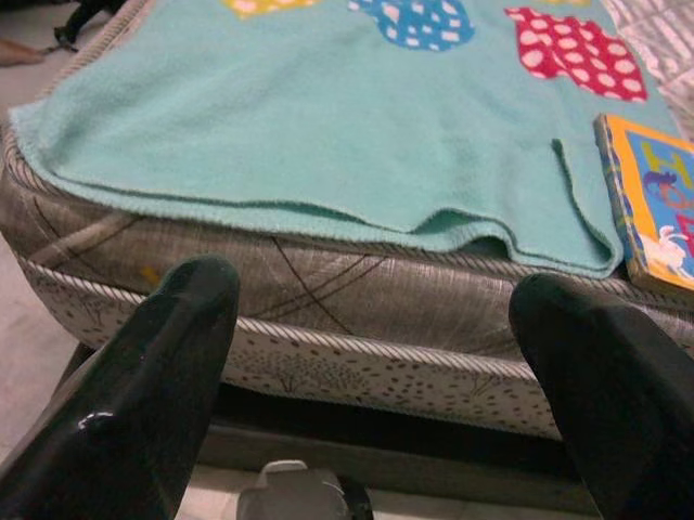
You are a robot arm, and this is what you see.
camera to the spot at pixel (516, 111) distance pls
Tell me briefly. Estimated at 36.9 cm.
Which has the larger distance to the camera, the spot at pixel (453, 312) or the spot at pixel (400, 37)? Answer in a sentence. The spot at pixel (400, 37) sits farther back.
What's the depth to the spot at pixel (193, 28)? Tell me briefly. About 35.2 cm from the camera.
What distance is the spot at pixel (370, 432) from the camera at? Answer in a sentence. That's 41.2 cm.
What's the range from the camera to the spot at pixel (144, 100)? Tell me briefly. Roughly 28.8 cm from the viewpoint.
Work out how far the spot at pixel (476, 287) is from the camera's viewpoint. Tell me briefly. Roughly 27.2 cm.
